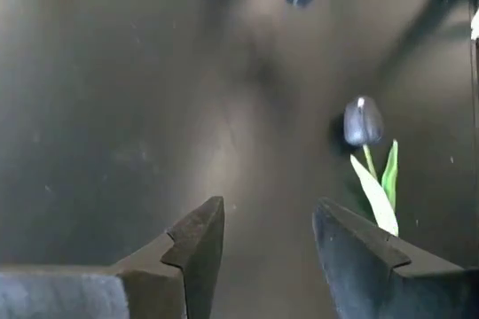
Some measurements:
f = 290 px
> How much lateral travel brings the tool tip in line with the cloth-like green stem at (365, 146)? Answer in a sentence.
The left-right offset of the cloth-like green stem at (365, 146) with respect to the end effector is 4.3 inches to the right.
> I need to point straight at the black tulip at (363, 118). How much left/right, how much up/down? Answer in a sentence.
Centering the claw on the black tulip at (363, 118) means moving it 3.8 inches to the right and 0.1 inches up.
> How far does the long leaf at (372, 190) sit to either side of the jaws? Answer in a sentence.
To be in line with the long leaf at (372, 190), the fingertips should slide 4.2 inches to the right.
> How far ahead of the fingertips is the cloth-like green stem at (365, 146), measured along the gripper's pointing direction? Answer in a sentence.
To be level with the cloth-like green stem at (365, 146), the gripper must still advance 7.2 inches.
